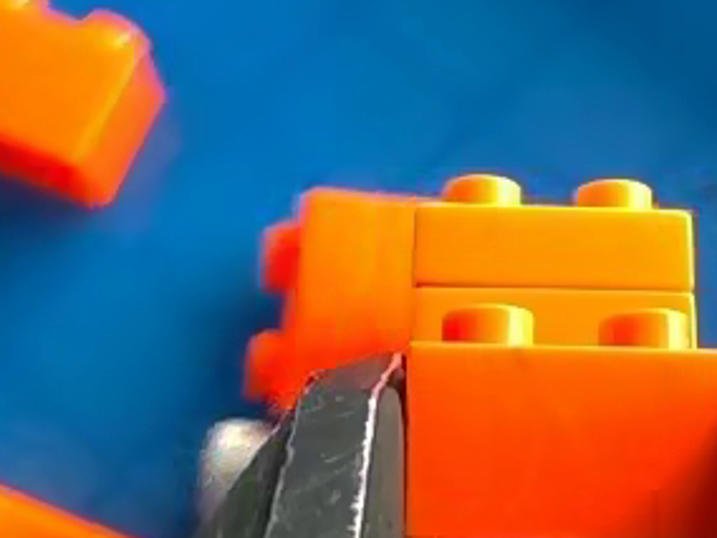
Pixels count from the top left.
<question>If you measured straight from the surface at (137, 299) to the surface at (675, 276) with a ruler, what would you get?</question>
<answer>The distance from the surface at (137, 299) to the surface at (675, 276) is 0.085 metres.</answer>
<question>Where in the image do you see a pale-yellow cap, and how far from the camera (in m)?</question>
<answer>I don't see the pale-yellow cap anywhere in the frame.</answer>
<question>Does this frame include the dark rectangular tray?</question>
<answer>no</answer>
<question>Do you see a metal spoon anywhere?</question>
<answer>no</answer>
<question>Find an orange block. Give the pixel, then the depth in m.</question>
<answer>(574, 445), 0.091 metres</answer>
